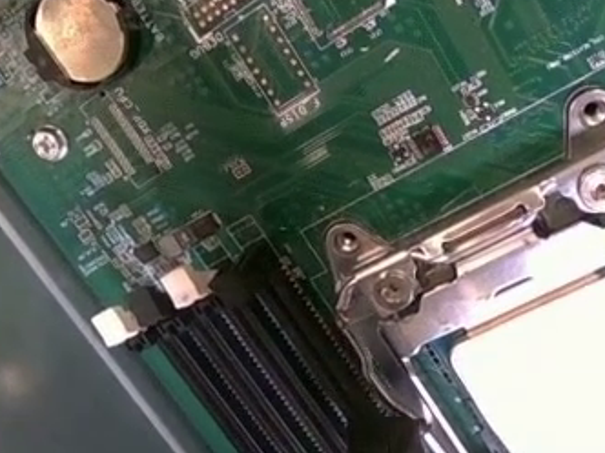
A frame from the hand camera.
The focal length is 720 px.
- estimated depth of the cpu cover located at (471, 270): 14.4 cm
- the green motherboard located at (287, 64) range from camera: 14.3 cm
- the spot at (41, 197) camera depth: 16.8 cm
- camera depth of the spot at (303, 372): 16.7 cm
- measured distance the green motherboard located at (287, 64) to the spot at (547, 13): 5.0 cm
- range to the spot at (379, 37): 13.7 cm
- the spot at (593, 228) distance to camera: 13.4 cm
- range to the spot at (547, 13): 12.9 cm
